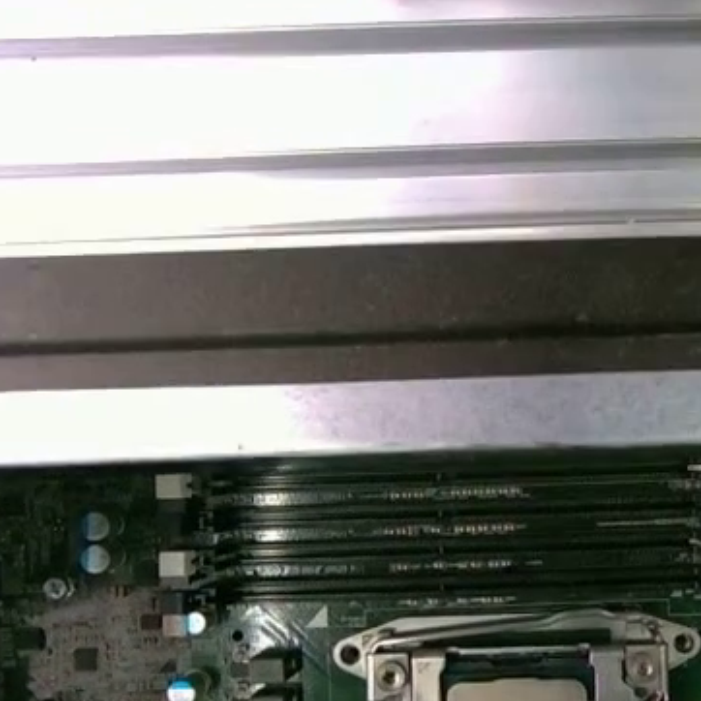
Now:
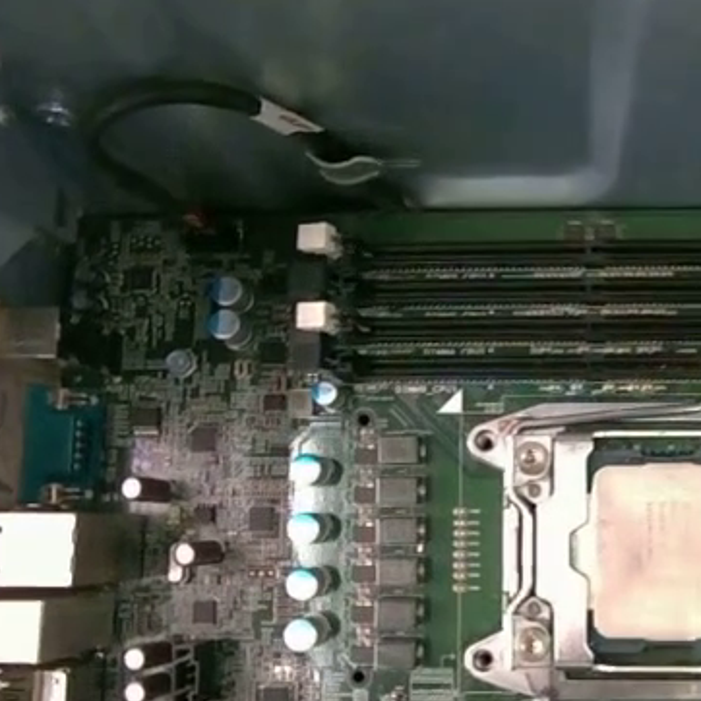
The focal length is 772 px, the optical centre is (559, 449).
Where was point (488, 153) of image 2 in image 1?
hidden
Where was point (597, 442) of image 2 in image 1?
[450, 658]
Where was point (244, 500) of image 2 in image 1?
out of view
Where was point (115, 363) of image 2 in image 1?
out of view
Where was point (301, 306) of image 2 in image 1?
[163, 554]
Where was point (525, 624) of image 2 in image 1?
out of view
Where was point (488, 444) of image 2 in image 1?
[353, 655]
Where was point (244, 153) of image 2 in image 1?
hidden
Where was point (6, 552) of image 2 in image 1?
out of view
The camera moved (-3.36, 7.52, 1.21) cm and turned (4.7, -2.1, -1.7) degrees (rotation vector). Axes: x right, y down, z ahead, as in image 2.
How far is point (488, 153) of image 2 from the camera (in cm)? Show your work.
Match in image 1: hidden, so can't triangulate
Estimated depth ≈ 18.6 cm
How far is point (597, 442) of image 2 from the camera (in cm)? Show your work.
Match in image 1: (450, 658)
Lens distortion: small
Corrected for the turn = (450, 658) rotated by (-4.7, 2.1, 1.7) degrees = (469, 723)
Shift in y = 723 - 442 = 281 px
Pixels from centre = 723 - 449 = 274 px
Depth = (focal length · move down - pixels from centre · move ahead) / shift = (772 · 7.52 - 274 · 1.21) / 281 = (5805.44 - 331.54) / 281 = 5473.9 / 281 = 19.5 cm
